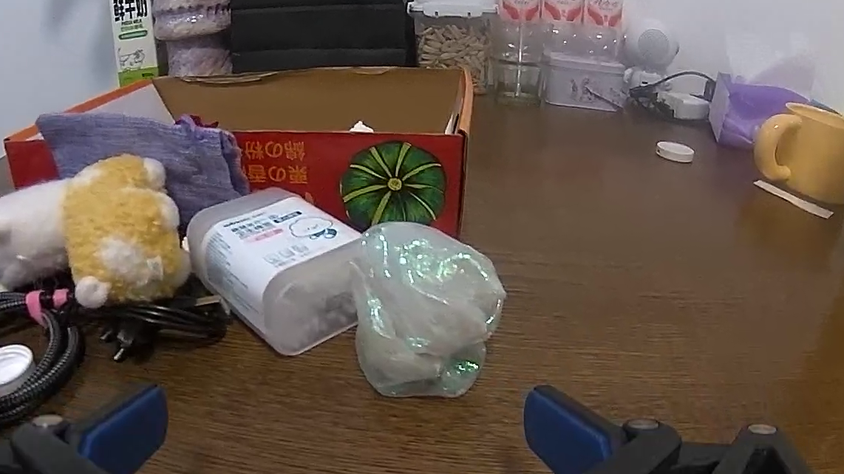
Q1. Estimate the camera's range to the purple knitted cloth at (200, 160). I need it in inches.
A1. The purple knitted cloth at (200, 160) lies at roughly 11.0 inches from the camera.

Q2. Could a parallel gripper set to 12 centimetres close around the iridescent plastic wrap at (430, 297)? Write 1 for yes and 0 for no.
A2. 1

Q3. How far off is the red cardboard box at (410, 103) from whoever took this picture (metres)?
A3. Looking through the camera, the red cardboard box at (410, 103) is about 0.501 metres away.

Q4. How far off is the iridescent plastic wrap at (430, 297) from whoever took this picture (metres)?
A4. Looking through the camera, the iridescent plastic wrap at (430, 297) is about 0.191 metres away.

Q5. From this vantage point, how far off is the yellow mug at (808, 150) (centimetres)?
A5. Looking through the camera, the yellow mug at (808, 150) is about 37.6 centimetres away.

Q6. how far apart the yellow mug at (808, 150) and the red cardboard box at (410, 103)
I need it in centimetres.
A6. In the real scene, the yellow mug at (808, 150) and the red cardboard box at (410, 103) are separated by 39.9 centimetres, point to point.

